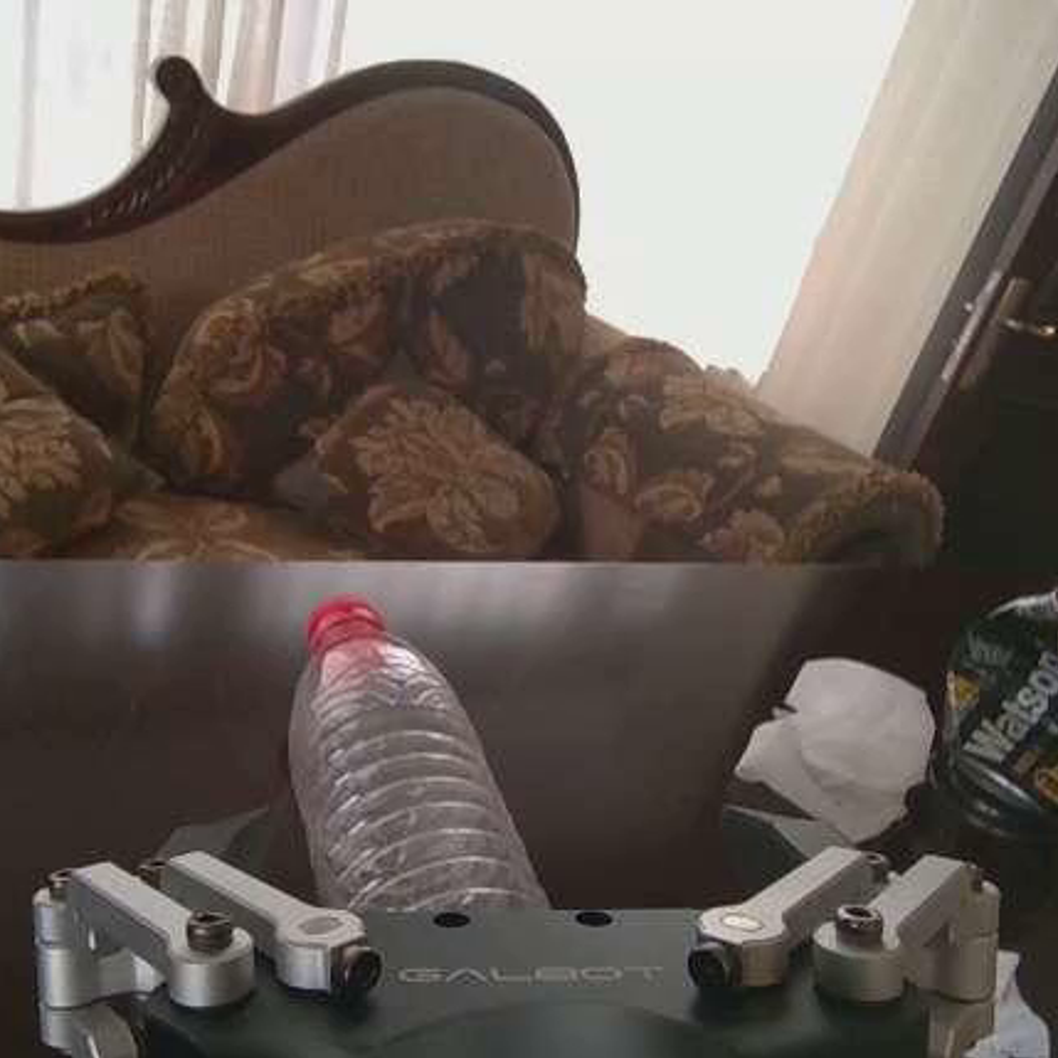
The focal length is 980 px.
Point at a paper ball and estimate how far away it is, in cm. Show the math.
Position in the image: (847, 741)
Endpoints: (783, 708), (916, 784)
Size in pixels = √((916 - 783)² + (784 - 708)²) = 153 px
Physical size ≈ 6.5 cm
Depth = focal length × physical size / size in pixels = 980 × 6.5 / 153 = 41.6 cm
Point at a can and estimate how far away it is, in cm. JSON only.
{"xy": [1051, 704], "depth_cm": 46.7}
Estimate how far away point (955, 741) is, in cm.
48.6
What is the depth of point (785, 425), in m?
1.416
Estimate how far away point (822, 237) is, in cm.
233.5
